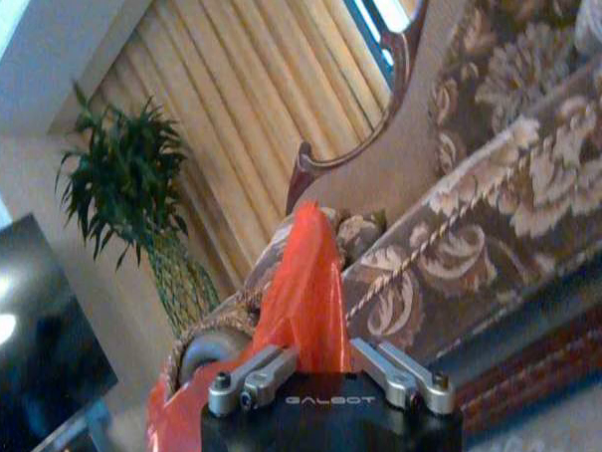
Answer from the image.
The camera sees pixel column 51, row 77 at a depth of 2.38 metres.
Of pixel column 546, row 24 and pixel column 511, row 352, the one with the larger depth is pixel column 546, row 24.
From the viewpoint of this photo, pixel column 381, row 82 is 2.17 metres away.
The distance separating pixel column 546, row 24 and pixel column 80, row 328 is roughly 2.60 metres.
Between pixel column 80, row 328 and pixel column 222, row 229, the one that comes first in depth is pixel column 80, row 328.
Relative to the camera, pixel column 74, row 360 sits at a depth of 1.94 metres.
